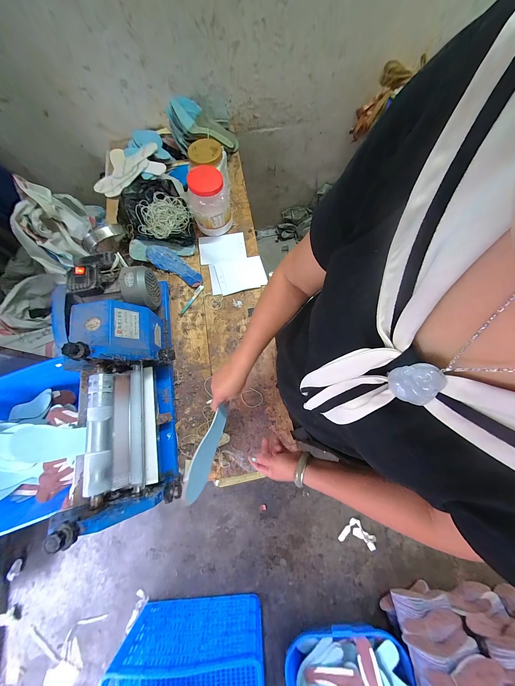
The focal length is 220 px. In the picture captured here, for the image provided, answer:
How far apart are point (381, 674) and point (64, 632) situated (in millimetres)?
1459

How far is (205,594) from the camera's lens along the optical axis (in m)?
1.082

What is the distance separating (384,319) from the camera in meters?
0.183

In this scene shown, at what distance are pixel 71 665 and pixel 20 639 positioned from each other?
0.279m

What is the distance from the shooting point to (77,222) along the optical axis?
973 millimetres

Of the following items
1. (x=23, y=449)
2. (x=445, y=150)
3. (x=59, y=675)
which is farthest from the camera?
(x=59, y=675)

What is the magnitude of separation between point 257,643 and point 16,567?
4.145ft

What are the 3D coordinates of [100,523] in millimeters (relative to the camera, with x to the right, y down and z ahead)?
(-298, 343, 414)

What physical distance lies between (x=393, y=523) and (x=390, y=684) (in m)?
1.229

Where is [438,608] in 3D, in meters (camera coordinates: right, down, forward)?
(0.799, 1.176, 0.967)

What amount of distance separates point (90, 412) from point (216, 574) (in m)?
1.197

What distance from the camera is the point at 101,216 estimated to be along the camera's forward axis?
1.222 metres

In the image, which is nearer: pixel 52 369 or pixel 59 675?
pixel 52 369

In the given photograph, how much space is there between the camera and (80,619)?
1.086m

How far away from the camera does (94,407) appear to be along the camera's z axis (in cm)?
50.5

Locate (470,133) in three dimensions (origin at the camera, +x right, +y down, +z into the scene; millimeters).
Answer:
(127, -125, 130)

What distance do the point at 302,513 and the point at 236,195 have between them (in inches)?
62.89

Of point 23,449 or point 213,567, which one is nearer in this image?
point 23,449

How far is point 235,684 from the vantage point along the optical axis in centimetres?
103.1

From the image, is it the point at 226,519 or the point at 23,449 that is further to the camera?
the point at 226,519

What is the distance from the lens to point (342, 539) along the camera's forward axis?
3.746 ft

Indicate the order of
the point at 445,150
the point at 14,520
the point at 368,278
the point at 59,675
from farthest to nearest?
1. the point at 59,675
2. the point at 14,520
3. the point at 368,278
4. the point at 445,150

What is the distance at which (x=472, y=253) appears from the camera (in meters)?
0.134
